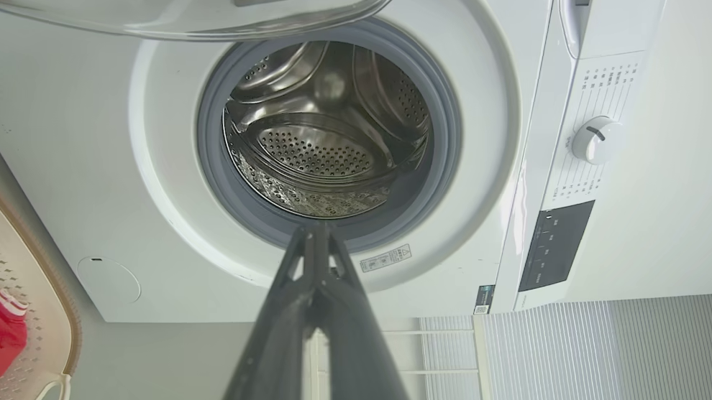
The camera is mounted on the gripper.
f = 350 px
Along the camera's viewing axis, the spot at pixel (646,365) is 1.933 metres out.
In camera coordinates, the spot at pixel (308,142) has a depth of 0.869 metres.
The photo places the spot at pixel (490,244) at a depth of 0.539 metres.
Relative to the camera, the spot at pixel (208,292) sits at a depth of 0.573 metres.
